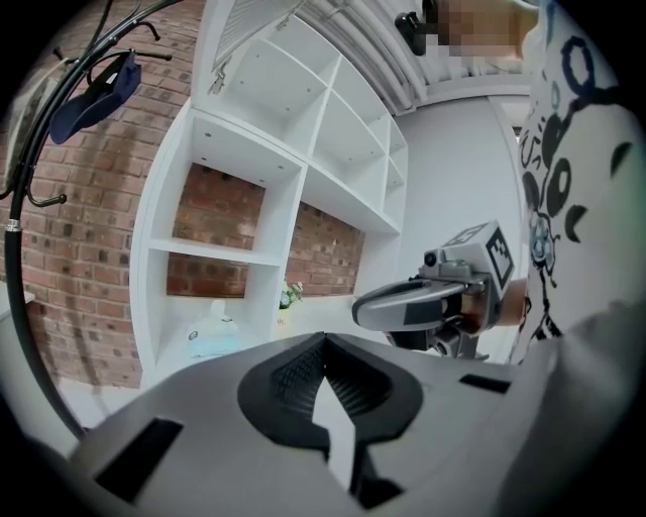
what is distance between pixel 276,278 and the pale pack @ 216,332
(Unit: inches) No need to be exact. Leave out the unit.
7

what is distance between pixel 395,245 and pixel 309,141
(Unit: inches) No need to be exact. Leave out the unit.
29

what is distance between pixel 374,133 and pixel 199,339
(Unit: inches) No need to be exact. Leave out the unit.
44

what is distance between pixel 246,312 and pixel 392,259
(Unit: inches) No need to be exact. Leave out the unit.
31

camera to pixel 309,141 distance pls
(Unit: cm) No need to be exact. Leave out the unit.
35

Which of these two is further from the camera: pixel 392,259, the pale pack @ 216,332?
pixel 392,259

